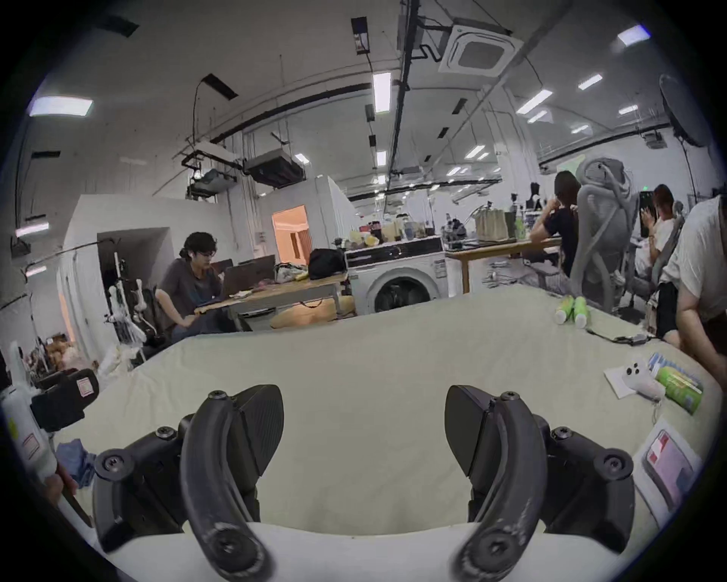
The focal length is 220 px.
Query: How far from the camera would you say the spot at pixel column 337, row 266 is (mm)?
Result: About 1238 mm.
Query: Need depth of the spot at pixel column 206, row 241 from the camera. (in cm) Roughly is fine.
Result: About 121 cm.
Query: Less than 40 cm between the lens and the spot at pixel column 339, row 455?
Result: Yes.
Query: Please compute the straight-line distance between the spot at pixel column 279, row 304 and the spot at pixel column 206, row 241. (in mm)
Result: About 741 mm.
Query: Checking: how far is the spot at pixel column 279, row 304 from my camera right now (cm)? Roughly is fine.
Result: About 118 cm.
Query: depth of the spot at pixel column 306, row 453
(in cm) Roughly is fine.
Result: About 28 cm.
